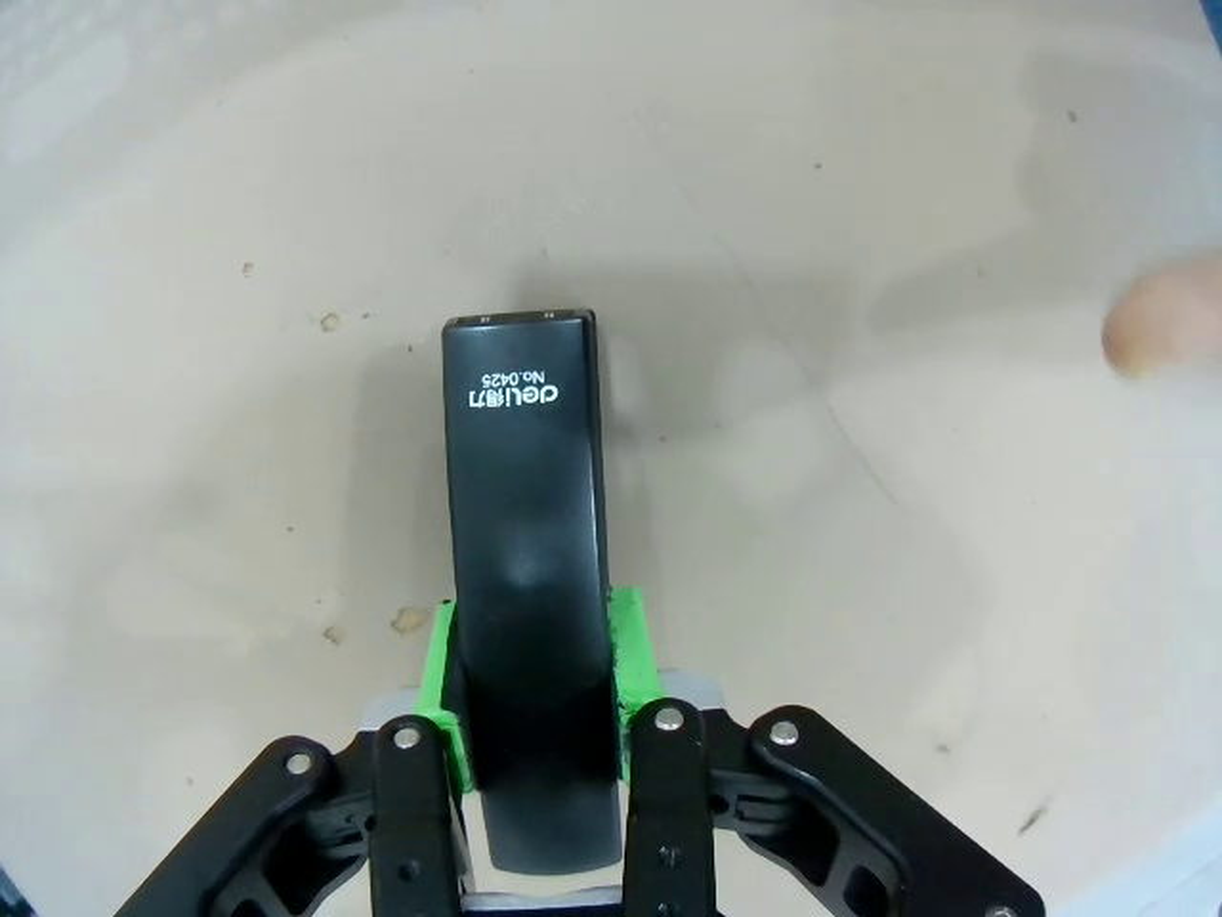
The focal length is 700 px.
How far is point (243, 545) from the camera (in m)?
0.166
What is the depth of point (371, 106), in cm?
14.3
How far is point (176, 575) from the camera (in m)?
0.168
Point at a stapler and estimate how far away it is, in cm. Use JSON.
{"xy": [531, 499], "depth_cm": 12.6}
